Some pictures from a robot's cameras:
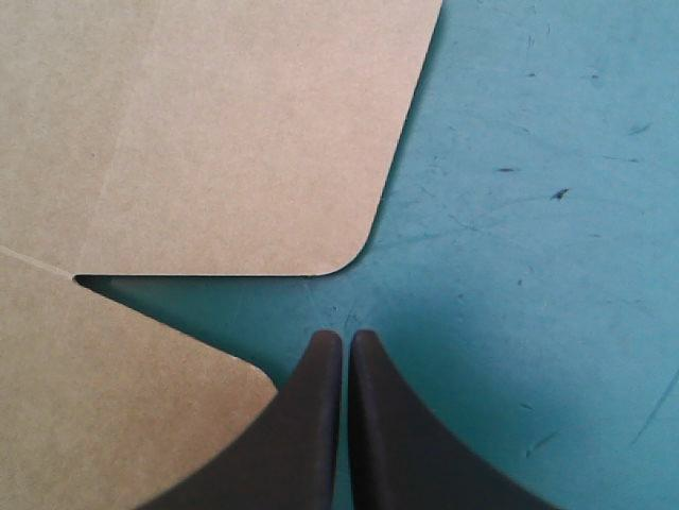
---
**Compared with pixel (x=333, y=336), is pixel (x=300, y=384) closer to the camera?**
yes

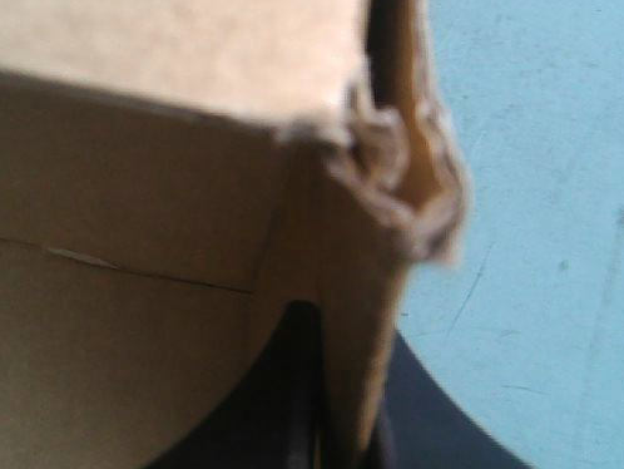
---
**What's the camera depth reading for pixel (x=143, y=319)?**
8.5in

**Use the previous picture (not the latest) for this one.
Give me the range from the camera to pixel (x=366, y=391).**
3.6in

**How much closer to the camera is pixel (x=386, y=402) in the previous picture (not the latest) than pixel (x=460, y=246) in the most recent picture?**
6.9in

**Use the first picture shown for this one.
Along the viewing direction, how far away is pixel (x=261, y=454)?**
2.8in

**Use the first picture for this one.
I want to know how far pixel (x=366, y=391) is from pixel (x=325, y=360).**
0.5in

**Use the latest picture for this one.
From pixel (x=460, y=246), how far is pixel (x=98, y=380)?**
5.8in

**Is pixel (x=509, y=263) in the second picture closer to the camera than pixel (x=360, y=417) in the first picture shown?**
no

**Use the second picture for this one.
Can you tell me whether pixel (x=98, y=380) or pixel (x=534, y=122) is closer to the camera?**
pixel (x=98, y=380)

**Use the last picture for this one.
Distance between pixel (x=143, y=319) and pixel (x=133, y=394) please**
0.9in

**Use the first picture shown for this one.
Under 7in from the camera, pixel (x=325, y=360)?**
yes

